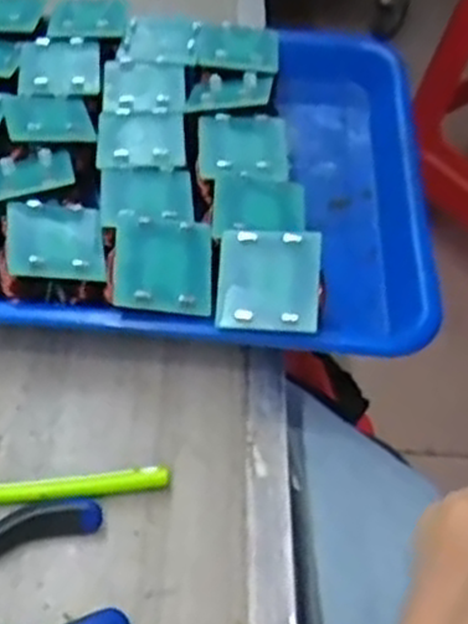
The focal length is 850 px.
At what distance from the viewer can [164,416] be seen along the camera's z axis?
0.397 m

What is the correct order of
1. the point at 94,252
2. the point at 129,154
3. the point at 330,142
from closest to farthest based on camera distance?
the point at 94,252, the point at 129,154, the point at 330,142

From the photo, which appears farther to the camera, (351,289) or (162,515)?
(351,289)

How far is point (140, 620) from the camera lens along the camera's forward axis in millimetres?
335

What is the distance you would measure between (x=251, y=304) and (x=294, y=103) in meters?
0.217

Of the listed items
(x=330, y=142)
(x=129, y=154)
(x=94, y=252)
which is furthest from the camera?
(x=330, y=142)

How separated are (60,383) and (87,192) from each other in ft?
0.315

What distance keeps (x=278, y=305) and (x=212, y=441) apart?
69 millimetres

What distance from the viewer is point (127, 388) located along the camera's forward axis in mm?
406

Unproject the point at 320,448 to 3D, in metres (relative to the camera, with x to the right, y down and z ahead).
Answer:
(0.047, 0.074, 0.468)

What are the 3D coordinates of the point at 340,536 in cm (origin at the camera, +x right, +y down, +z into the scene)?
(5.4, 11.5, 44.2)

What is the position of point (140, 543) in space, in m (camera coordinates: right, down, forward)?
(-0.039, 0.097, 0.353)

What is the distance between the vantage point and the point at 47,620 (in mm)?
330

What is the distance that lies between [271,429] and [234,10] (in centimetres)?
37.2

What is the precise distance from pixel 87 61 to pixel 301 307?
0.214 meters

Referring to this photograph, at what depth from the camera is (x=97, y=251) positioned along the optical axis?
40.0cm

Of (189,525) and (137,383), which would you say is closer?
(189,525)

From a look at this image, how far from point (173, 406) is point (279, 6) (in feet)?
6.101

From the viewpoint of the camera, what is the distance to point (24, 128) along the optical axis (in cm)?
43.8

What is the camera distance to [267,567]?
1.148 ft

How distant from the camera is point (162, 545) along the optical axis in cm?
35.4

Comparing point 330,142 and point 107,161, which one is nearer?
point 107,161

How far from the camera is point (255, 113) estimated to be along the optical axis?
1.533 feet
